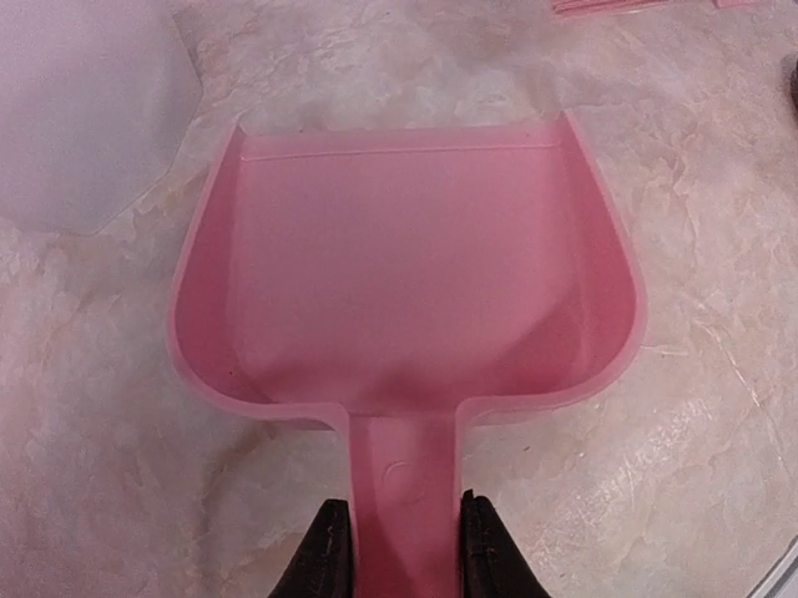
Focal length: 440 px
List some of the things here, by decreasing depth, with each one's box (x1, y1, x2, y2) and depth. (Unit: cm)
1. white translucent plastic container: [0, 0, 201, 234], 15.6 cm
2. pink plastic object: [170, 116, 645, 598], 15.1 cm

